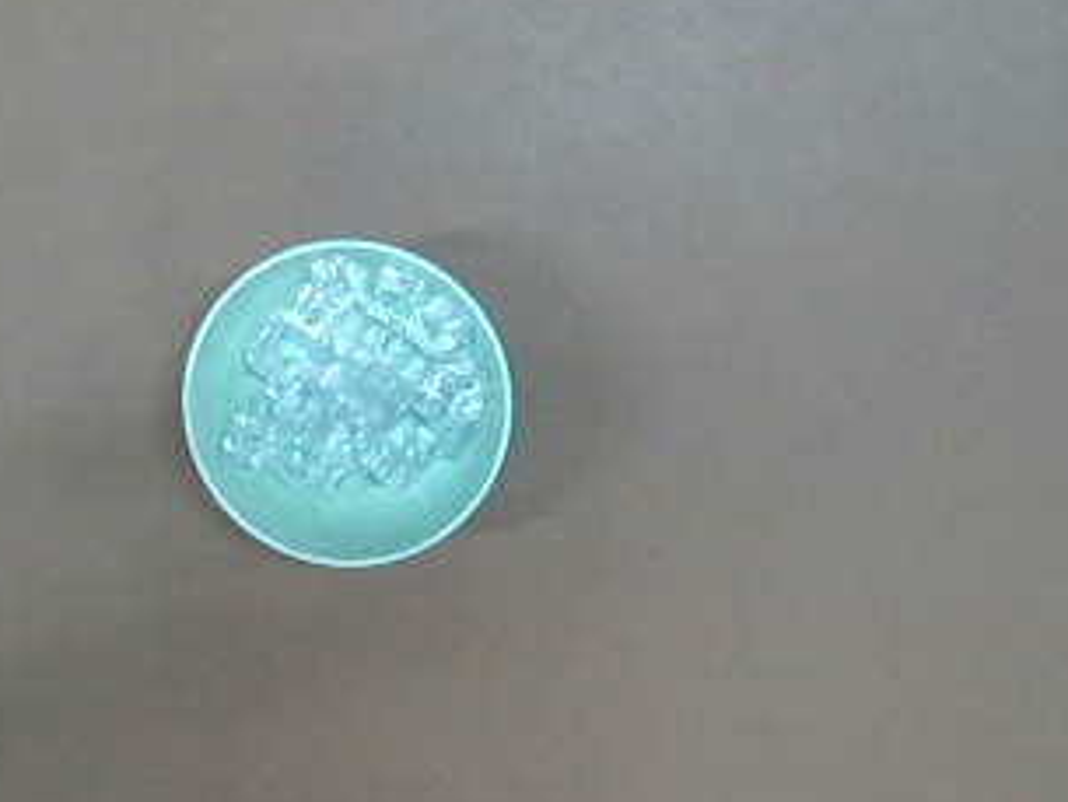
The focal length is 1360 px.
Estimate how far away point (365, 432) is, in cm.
58.0
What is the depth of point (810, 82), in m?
0.574
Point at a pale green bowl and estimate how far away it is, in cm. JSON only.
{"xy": [211, 474], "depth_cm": 56.4}
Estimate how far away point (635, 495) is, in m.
0.607
